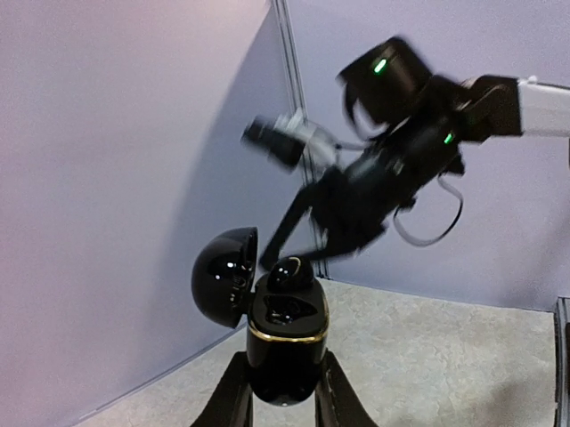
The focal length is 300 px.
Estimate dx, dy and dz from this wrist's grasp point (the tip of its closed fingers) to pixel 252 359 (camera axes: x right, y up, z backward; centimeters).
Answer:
(-0.9, 1.2, 1.7)

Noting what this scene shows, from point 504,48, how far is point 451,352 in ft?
2.143

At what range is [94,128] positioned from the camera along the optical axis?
48.1 cm

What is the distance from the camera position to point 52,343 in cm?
41.6

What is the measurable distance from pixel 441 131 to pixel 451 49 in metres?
0.521

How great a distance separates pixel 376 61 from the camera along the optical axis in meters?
0.215

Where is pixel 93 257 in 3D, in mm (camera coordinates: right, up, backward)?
(-355, -91, -489)

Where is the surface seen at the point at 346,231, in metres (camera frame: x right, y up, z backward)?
(0.048, -0.017, -0.225)

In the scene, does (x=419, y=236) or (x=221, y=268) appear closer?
(x=221, y=268)

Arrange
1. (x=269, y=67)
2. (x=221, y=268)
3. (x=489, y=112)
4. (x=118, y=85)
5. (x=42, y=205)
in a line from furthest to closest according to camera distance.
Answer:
1. (x=269, y=67)
2. (x=118, y=85)
3. (x=42, y=205)
4. (x=489, y=112)
5. (x=221, y=268)

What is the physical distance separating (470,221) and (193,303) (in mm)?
688

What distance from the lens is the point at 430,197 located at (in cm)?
70.1

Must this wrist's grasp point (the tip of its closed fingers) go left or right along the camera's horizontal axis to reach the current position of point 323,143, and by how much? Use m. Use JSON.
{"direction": "right", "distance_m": 0.034}

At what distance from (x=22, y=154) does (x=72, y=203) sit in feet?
0.430

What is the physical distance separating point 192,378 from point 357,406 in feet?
2.011

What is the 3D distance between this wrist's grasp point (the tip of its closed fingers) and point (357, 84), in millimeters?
211

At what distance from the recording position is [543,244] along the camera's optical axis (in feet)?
1.711

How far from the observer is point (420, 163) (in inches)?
9.03

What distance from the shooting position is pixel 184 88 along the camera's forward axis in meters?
0.618

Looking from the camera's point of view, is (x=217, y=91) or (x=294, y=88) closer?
(x=217, y=91)

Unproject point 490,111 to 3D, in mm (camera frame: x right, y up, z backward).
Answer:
(178, 84, -209)

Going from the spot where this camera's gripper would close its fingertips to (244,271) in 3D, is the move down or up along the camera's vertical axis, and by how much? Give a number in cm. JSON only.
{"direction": "up", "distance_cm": 3.6}

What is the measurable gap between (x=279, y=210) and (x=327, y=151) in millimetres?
618

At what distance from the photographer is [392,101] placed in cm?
22.6

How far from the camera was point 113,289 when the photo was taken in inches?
20.36

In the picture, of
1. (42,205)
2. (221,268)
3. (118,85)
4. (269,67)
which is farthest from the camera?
(269,67)
